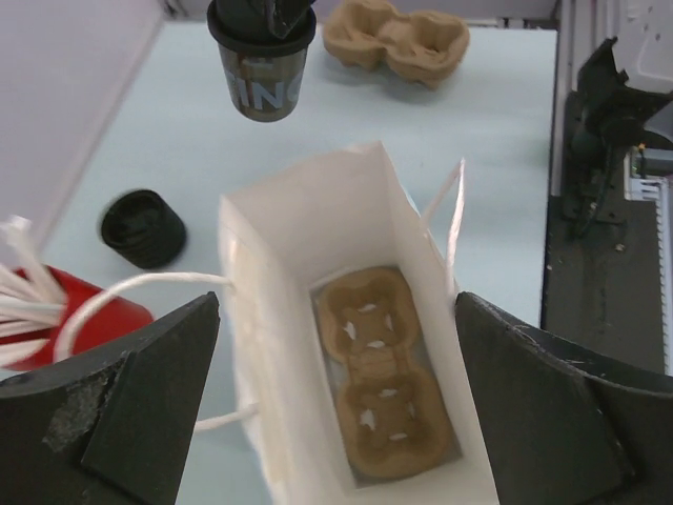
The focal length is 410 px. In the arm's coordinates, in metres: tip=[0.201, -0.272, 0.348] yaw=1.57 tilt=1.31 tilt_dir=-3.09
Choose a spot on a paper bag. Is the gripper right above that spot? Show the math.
Paper bag: pixel (334, 216)
Spot straight below the gripper: (388, 395)
Error right in the picture ≈ -0.029 m
Error up in the picture ≈ 0.127 m
Picture right, in the arm's axes = (cos(yaw), sin(yaw)) = (cos(1.57), sin(1.57)) = (0.001, 1.000)
Picture up, in the arm's axes = (-sin(yaw), cos(yaw)) = (-1.000, 0.001)
Move = error right × picture right + error up × picture up = -0.029 × (0.001, 1.000) + 0.127 × (-1.000, 0.001) = (-0.127, -0.029) m
New position = tip + move = (0.201, -0.272) + (-0.127, -0.029) = (0.074, -0.301) m
Distance to move = √((-0.127)² + (-0.029)²) = 0.130 m
Lined up (within 0.02 m)? 0.130 ≥ 0.02, so no
